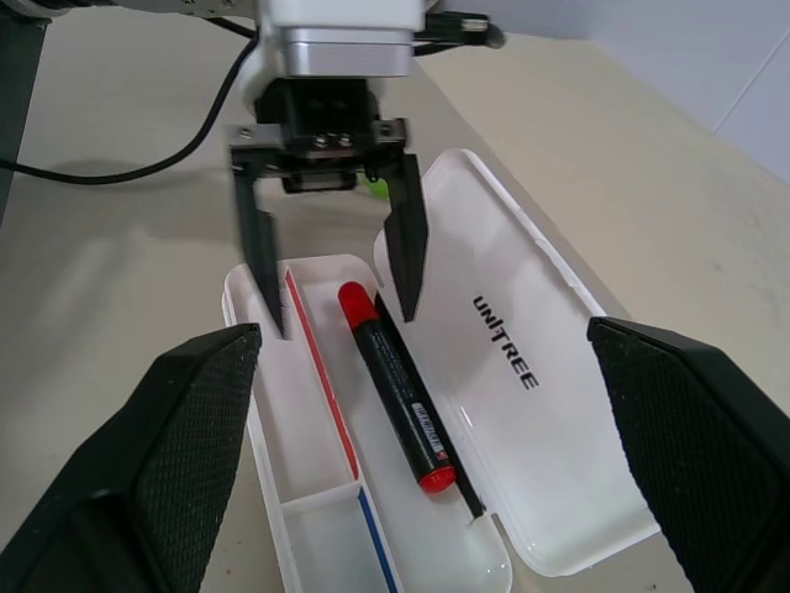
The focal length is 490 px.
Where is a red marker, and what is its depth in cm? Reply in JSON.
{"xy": [435, 472], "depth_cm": 22.7}
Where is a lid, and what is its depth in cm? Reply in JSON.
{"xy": [503, 355], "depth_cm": 24.1}
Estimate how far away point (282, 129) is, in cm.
18.2
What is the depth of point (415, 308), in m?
0.232
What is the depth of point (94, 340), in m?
0.239
